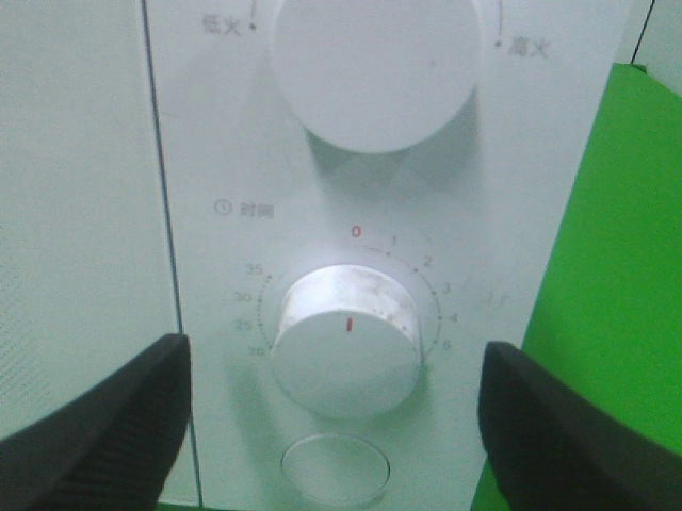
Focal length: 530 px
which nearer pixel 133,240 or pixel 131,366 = Pixel 131,366
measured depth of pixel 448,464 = 17 centimetres
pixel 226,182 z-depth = 13 centimetres
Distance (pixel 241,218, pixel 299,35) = 5 centimetres
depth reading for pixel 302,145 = 12 centimetres
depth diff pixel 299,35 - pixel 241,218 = -4 centimetres
